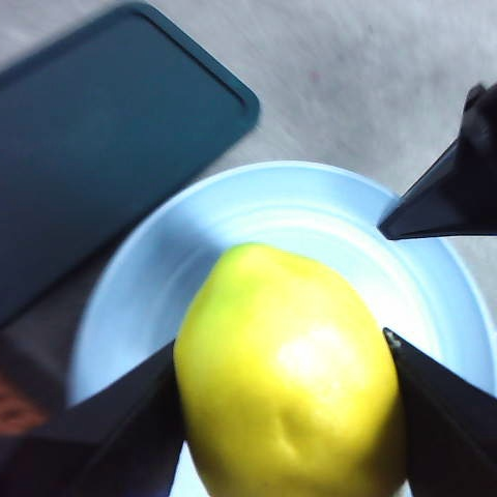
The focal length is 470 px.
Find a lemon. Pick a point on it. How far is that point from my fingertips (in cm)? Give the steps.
Where the fingertips would meet: at (289, 344), depth ≈ 13.3 cm
Lemon: at (287, 375), depth ≈ 9.0 cm
Forward = object depth - fingertip depth = 9.0 - 13.3 = -4.3 cm
Right of the fingertips ≈ 0.0 cm
Down from the fingertips ≈ -0.3 cm
Straight-line distance = sqrt(forward^2 + right^2 + down^2) = sqrt((-4.3)^2 + 0.0^2 + (-0.3)^2) = 4.3 cm
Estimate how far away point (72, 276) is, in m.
0.314
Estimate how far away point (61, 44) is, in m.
0.385
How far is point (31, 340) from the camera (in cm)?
29.3
